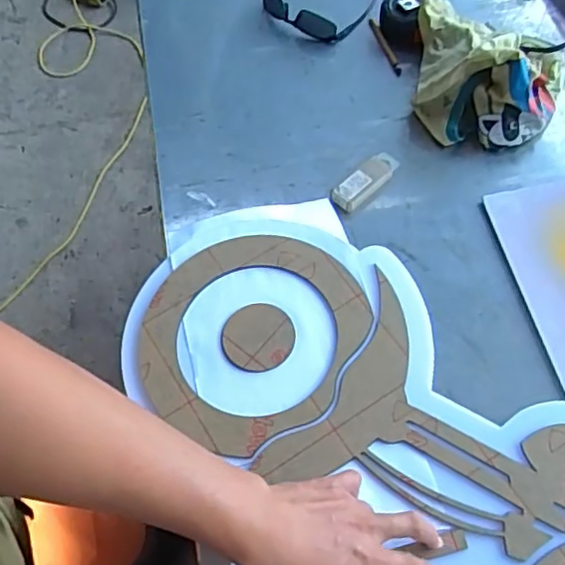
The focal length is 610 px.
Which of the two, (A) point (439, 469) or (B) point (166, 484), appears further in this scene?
(A) point (439, 469)

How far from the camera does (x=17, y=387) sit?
322 mm

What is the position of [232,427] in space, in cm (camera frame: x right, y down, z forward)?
(-4.7, 13.7, 57.6)

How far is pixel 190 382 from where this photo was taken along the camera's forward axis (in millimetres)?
600

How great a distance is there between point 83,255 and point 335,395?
1244 mm

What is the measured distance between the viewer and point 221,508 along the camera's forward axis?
386 millimetres

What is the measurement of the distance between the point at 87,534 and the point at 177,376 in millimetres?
195

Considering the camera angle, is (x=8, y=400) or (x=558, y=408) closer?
(x=8, y=400)

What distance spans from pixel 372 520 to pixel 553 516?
177 millimetres

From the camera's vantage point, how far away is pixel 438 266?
28.33 inches

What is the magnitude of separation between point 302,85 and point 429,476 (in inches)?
22.40

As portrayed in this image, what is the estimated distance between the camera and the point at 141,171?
5.801 feet

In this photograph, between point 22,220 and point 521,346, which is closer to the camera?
point 521,346

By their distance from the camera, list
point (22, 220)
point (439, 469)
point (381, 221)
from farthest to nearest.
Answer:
point (22, 220)
point (381, 221)
point (439, 469)

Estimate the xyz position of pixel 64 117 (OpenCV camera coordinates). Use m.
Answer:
(-0.671, -0.509, 1.897)

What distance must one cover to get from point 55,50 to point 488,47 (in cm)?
171.9

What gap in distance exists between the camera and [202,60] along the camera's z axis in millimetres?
892

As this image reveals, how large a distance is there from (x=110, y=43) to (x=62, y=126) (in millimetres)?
377

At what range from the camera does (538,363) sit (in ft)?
2.131

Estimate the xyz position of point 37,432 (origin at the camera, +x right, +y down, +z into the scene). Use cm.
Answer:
(-13.1, 8.0, 32.8)

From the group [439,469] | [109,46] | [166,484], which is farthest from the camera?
[109,46]

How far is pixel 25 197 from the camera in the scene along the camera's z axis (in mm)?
1755

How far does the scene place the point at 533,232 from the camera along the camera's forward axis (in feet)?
2.397
